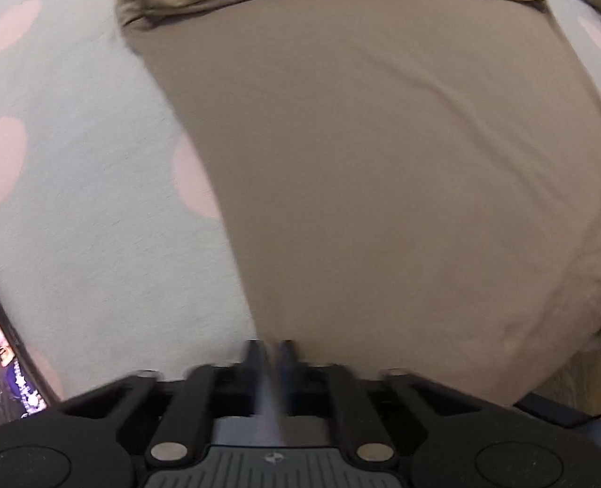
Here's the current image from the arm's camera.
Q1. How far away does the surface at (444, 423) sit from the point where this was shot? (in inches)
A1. 3 in, roughly.

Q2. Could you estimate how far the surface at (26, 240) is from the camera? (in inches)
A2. About 6 in.

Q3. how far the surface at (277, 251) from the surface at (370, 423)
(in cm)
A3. Around 11 cm, point to point.

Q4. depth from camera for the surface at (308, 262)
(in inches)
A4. Somewhere near 7 in.

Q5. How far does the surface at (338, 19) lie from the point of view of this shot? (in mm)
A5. Roughly 203 mm.

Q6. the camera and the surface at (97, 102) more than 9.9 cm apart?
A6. Yes.

